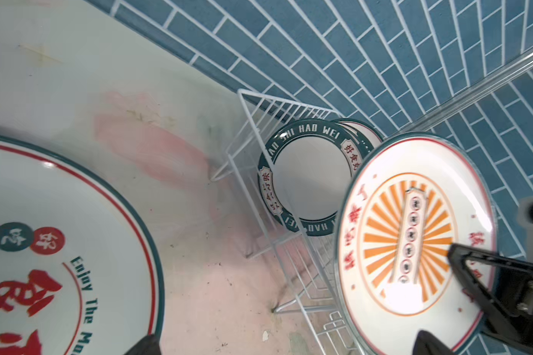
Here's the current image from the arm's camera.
Laterally, the plate at (418, 203) lies away from the gripper tips by 111 mm right.
In the pointing direction, the distance still to close between the jaws and the plate at (418, 203) is 121 mm.
